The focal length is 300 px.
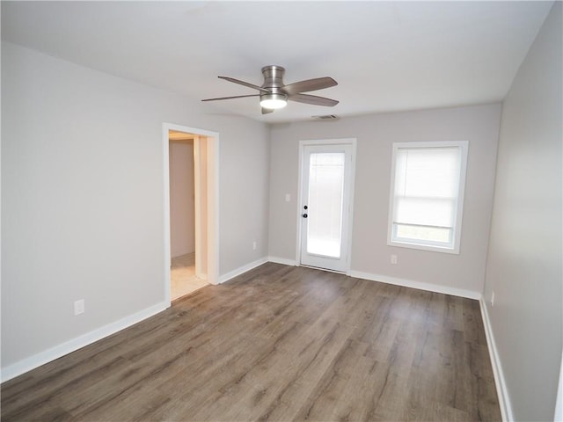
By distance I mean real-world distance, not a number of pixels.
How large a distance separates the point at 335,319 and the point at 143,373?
6.33ft

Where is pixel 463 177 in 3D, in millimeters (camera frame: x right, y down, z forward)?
(2308, -430, 3861)

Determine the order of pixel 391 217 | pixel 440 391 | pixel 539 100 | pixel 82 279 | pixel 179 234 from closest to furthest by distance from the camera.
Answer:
pixel 539 100 < pixel 440 391 < pixel 82 279 < pixel 391 217 < pixel 179 234

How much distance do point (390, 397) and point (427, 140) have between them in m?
3.16

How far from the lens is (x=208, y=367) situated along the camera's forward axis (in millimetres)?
2480

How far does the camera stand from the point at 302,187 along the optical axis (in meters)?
5.07

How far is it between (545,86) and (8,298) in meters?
3.76

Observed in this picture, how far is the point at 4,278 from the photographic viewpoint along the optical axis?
2.21 m

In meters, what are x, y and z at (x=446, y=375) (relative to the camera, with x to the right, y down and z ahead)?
(1.32, 1.32, 2.43)

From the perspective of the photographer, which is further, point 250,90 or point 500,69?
point 250,90

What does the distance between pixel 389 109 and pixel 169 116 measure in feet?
9.01

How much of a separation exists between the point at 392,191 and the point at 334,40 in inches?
108

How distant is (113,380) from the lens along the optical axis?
7.55ft

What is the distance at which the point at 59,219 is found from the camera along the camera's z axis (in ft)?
8.17

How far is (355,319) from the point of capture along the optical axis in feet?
11.0

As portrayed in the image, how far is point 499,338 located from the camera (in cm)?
247

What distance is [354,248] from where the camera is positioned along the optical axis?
15.4ft

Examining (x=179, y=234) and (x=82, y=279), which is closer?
(x=82, y=279)

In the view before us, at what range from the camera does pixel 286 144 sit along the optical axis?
16.8 feet

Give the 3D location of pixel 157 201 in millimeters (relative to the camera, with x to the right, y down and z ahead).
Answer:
(-1355, -101, 3309)

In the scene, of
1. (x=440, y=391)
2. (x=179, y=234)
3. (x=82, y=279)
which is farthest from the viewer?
(x=179, y=234)

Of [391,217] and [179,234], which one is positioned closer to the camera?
[391,217]

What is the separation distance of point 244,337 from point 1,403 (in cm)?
177
